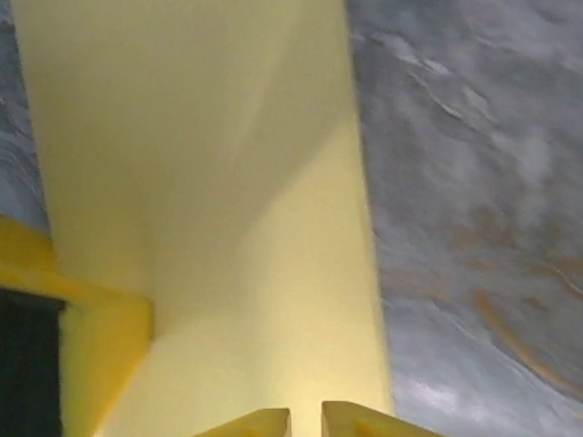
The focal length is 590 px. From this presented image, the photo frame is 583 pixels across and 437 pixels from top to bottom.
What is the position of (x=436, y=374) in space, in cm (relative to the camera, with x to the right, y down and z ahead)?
(2.9, 3.1, 11.7)

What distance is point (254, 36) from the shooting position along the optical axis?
12.9 cm

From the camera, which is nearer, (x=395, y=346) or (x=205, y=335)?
(x=395, y=346)

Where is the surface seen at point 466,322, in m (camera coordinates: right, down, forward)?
(0.033, 0.020, 0.111)

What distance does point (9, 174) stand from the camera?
0.202 meters

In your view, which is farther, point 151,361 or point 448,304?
point 151,361

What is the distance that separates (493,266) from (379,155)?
0.031m

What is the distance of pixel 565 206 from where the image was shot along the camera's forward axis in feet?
0.319

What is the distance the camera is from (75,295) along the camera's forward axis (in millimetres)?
126

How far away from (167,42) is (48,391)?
0.276 feet

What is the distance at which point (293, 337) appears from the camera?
0.137m

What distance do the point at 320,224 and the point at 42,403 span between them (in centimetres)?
6.6

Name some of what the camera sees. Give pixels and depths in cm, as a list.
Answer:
- paper [196, 75]: 14.1 cm

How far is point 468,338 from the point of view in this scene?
0.112 metres

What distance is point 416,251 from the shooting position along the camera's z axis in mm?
115

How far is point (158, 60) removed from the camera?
147mm

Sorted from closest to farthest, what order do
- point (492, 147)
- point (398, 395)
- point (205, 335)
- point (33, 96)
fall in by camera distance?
point (492, 147) < point (398, 395) < point (205, 335) < point (33, 96)

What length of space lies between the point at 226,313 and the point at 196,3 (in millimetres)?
75
